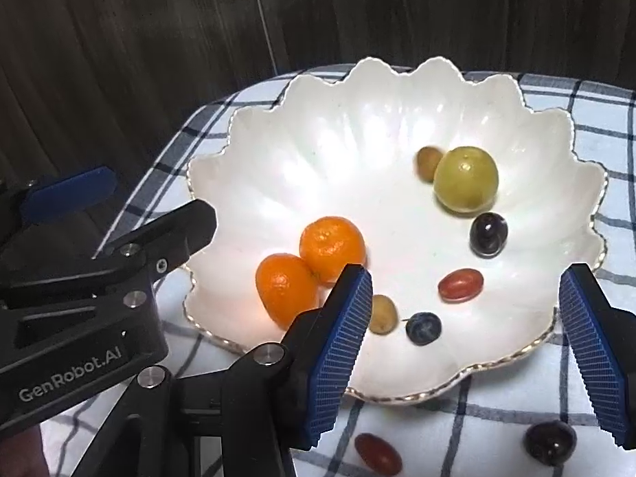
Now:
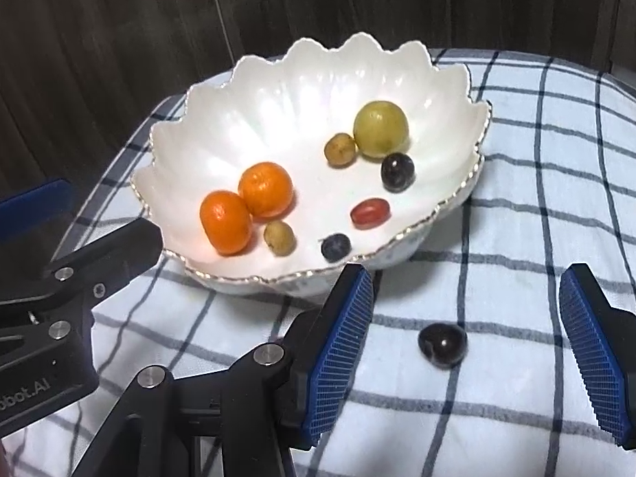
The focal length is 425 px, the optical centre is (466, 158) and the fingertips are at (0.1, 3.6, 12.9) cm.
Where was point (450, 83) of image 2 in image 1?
[548, 130]
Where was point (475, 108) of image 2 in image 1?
[584, 169]
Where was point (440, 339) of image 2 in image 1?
[552, 442]
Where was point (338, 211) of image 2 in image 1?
[422, 280]
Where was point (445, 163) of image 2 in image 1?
[545, 228]
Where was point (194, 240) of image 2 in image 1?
[246, 307]
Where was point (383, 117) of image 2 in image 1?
[473, 168]
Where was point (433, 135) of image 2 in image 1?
[526, 189]
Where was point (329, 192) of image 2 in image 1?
[407, 250]
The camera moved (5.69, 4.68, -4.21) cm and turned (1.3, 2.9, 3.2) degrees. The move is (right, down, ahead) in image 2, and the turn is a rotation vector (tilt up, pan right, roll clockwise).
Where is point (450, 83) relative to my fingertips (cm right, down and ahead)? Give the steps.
In image 1: (548, 130)
Lens distortion: small
With the camera's turn undone = (548, 130) rotated by (-1.3, -2.9, -3.2) degrees = (524, 136)
Shift in x = 524 - 450 = 74 px
Pixels from centre = 524 - 466 = 58 px
Depth = (focal length * move right - pixels from centre * move ahead) / shift = (425 * 5.69 - 58 * (-4.21)) / 74 = (2418.25 - (-244.18)) / 74 = 2662.43 / 74 = 36.0 cm
Right of the camera = (x - centre x) * depth / focal length = (450 - 466) * 36.0 / 425 = -1.4 cm
Down from the camera = (y - centre y) * depth / focal length = (83 - 158) * 36.0 / 425 = -6.4 cm
Offset = (right, down, depth) - fingertips = (-1.4, -6.4, 36.0) - (0.1, 3.6, 12.9) = (-1.5, -10.0, 23.1) cm
Between the fingers? no
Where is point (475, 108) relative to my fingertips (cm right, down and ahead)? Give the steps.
In image 1: (584, 169)
Lens distortion: small
With the camera's turn undone = (584, 169) rotated by (-1.3, -2.9, -3.2) degrees = (562, 173)
Shift in x = 562 - 475 = 87 px
Pixels from centre = 562 - 466 = 96 px
Depth = (focal length * move right - pixels from centre * move ahead) / shift = (425 * 5.69 - 96 * (-4.21)) / 87 = (2418.25 - (-404.16)) / 87 = 2822.41 / 87 = 32.4 cm
Right of the camera = (x - centre x) * depth / focal length = (475 - 466) * 32.4 / 425 = 0.7 cm
Down from the camera = (y - centre y) * depth / focal length = (108 - 158) * 32.4 / 425 = -3.8 cm
Offset = (right, down, depth) - fingertips = (0.7, -3.8, 32.4) - (0.1, 3.6, 12.9) = (0.6, -7.4, 19.5) cm
Between the fingers? no
